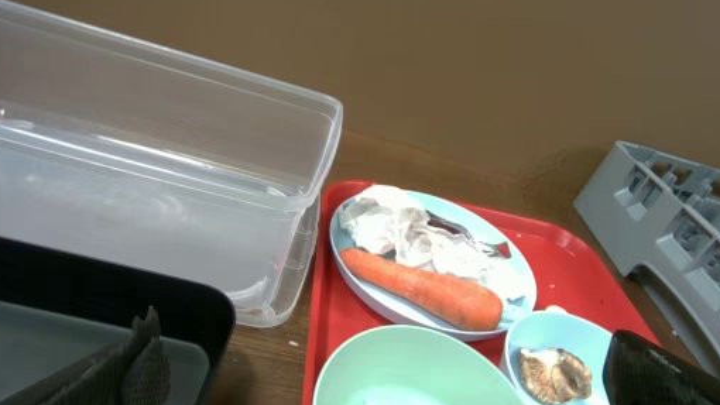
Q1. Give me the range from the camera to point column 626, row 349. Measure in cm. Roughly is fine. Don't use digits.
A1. eight centimetres

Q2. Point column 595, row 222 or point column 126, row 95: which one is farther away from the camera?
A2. point column 595, row 222

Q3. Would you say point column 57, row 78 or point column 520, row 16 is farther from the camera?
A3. point column 520, row 16

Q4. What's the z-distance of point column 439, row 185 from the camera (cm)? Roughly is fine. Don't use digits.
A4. fifty-six centimetres

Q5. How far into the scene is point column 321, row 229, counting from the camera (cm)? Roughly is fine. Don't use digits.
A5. forty centimetres

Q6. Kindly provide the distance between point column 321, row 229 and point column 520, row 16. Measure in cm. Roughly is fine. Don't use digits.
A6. thirty-five centimetres

